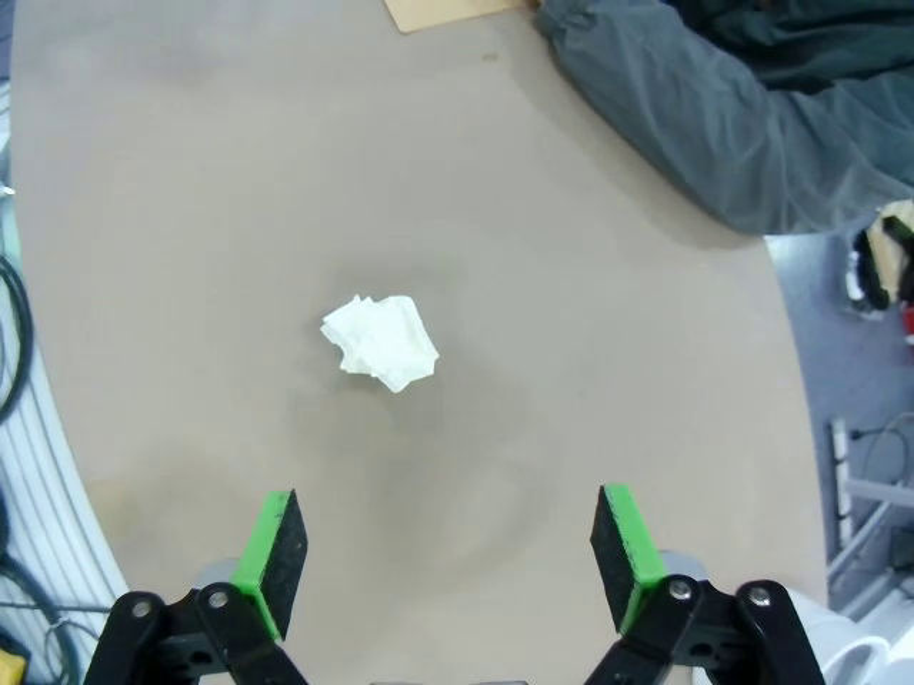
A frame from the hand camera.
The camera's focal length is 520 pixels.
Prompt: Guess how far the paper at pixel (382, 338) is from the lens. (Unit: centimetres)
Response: 31.6

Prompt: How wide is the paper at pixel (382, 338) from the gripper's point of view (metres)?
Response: 0.058

